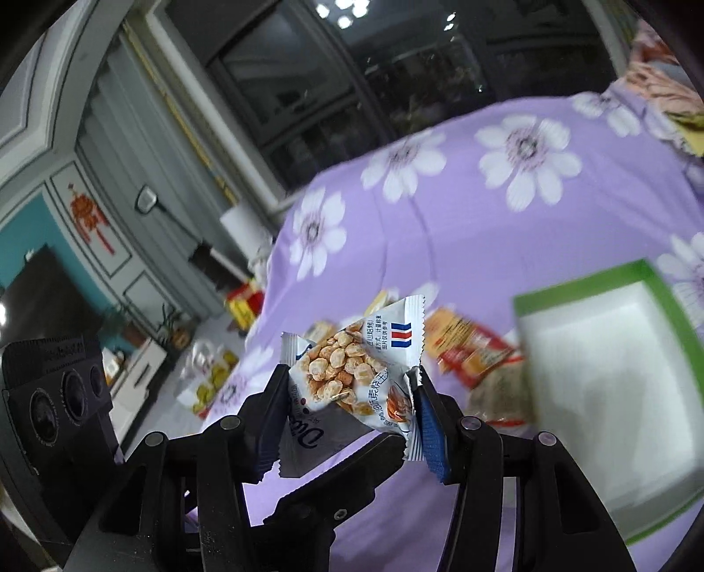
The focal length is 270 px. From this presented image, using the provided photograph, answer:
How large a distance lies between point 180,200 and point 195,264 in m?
0.500

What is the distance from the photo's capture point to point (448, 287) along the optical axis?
429mm

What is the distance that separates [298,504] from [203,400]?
3.276 feet

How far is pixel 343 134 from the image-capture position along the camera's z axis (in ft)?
3.716

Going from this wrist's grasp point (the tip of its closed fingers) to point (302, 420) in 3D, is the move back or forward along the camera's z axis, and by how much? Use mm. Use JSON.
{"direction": "back", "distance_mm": 29}

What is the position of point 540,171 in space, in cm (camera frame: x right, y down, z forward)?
(38.4, -26.1, 40.0)

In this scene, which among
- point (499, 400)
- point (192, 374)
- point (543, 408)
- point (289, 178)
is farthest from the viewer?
point (289, 178)

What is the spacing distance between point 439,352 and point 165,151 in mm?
1758

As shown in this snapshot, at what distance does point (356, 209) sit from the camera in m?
0.657

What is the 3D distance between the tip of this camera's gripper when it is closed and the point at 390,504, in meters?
0.196

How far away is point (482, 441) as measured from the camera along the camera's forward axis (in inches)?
2.50

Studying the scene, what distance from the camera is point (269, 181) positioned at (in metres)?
1.335

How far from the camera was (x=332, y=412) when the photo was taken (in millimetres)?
100

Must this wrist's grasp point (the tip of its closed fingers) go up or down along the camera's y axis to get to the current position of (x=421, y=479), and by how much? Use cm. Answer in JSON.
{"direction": "down", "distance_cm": 14.4}

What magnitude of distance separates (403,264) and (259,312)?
755 millimetres

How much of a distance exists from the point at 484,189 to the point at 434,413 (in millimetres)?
542

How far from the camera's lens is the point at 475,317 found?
0.354 metres

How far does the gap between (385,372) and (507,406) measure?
22.1 cm

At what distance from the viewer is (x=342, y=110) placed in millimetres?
1026

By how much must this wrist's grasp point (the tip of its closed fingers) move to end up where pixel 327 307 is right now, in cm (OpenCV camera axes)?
(-4.9, -2.4, 45.1)

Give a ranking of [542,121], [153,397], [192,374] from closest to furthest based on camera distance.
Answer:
[542,121]
[192,374]
[153,397]

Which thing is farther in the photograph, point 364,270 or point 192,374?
point 192,374

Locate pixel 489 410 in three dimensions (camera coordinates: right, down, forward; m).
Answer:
(0.147, 0.114, 0.242)

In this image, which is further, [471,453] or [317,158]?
[317,158]

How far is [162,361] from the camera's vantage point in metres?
1.753

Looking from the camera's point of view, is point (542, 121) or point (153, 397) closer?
point (542, 121)

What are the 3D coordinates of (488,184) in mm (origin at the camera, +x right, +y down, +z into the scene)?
(286, -242, 474)
